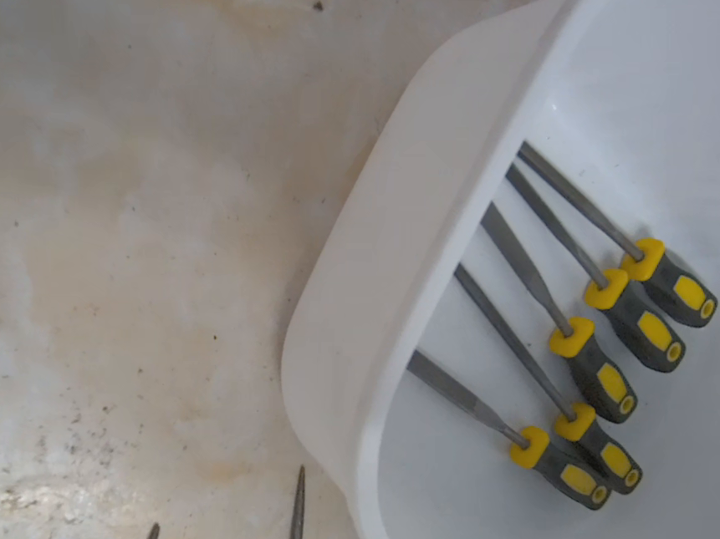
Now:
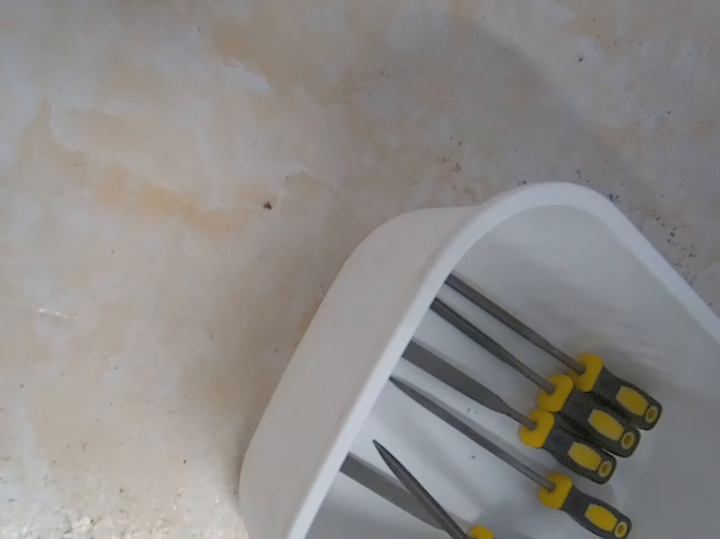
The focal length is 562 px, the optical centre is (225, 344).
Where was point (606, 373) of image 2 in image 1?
[666, 260]
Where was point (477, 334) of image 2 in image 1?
[535, 203]
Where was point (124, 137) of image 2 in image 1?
out of view
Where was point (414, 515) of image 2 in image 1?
[466, 412]
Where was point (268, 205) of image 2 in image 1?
[318, 6]
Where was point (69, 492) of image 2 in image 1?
[78, 369]
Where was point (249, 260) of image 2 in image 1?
[295, 78]
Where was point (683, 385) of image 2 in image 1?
out of view
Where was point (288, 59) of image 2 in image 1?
out of view
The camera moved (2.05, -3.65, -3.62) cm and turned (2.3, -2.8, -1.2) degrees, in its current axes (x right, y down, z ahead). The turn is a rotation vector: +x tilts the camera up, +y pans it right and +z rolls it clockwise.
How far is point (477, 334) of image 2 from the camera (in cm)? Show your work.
Match in image 1: (535, 203)
Lens distortion: small, but non-square pixels can throw off triangulation
Depth: about 23.7 cm
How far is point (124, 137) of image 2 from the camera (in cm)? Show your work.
Match in image 1: out of view, so can't triangulate
Depth: about 17.2 cm
